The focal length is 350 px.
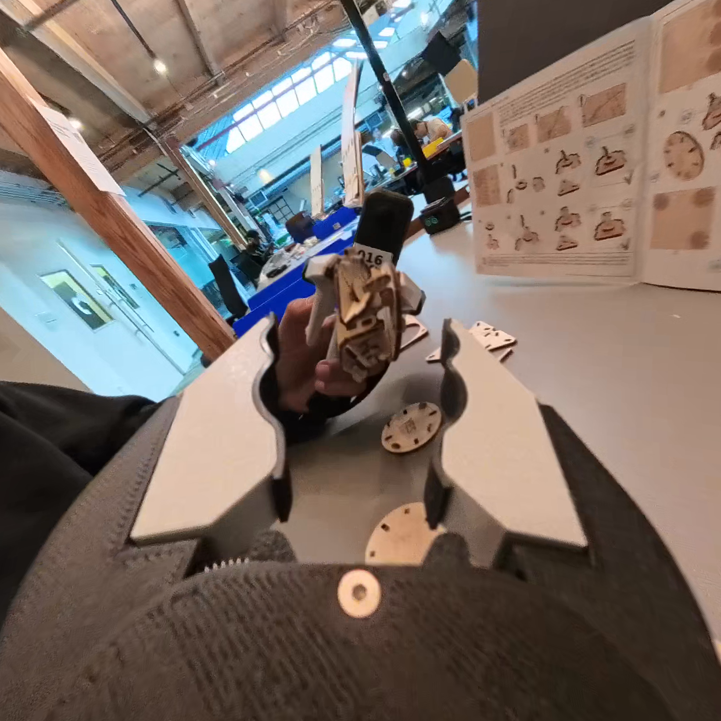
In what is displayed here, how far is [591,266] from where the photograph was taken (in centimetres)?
29.6

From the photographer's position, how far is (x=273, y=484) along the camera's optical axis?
0.071m

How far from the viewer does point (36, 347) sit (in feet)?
10.670

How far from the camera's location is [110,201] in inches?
67.85

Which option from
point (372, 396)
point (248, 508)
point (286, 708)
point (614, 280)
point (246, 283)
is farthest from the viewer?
point (246, 283)

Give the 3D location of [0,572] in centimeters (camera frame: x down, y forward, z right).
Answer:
(15.1, 26.0, -25.7)

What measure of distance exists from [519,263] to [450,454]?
0.344m

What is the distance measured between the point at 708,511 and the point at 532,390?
4.39 inches

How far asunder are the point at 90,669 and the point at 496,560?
2.46 inches

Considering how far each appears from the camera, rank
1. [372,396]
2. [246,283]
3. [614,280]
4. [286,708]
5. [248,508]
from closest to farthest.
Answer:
[286,708] → [248,508] → [614,280] → [372,396] → [246,283]

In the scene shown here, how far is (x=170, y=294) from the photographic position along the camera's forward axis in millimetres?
1920

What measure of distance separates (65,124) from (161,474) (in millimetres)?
2458

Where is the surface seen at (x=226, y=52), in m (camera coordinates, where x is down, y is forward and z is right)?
(-4.276, 4.767, -1.849)

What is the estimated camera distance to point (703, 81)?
197 millimetres

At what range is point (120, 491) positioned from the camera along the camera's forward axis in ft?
0.225

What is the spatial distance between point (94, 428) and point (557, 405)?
1.545ft

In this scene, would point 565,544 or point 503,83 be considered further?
point 503,83

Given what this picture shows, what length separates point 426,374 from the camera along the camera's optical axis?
1.098ft

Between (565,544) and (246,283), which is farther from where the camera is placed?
(246,283)

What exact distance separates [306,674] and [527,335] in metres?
0.297

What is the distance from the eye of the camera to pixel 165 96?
15.794 feet

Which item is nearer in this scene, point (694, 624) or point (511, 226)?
point (694, 624)

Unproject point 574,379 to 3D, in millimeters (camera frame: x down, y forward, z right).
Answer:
(12, 232, 141)
